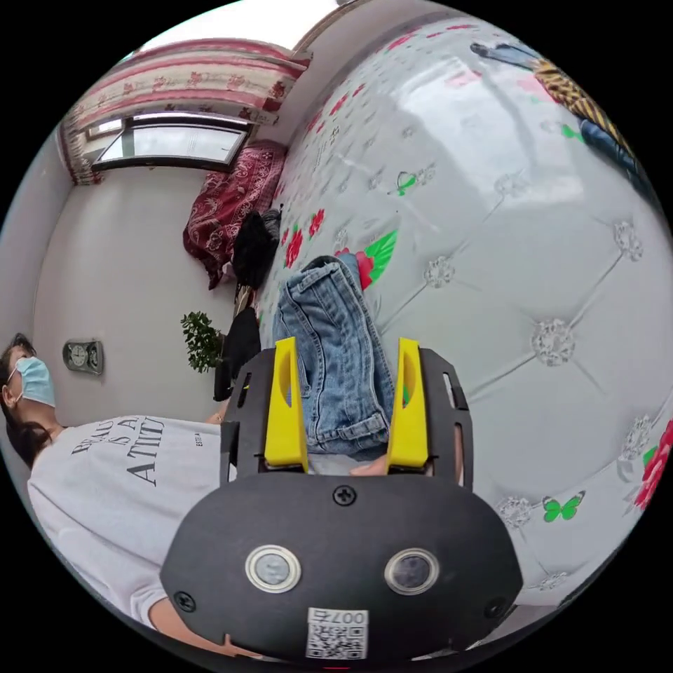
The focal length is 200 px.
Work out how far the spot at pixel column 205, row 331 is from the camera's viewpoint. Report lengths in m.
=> Its depth is about 1.162 m.
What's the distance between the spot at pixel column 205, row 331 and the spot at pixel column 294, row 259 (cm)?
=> Somewhere around 96.5 cm.
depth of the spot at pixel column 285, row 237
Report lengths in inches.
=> Around 29.1 in.
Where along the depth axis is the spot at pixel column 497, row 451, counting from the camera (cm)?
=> 12.0 cm, roughly.
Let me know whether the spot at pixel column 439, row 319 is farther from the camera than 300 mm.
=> no
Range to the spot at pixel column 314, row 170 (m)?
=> Somewhere near 0.564 m.
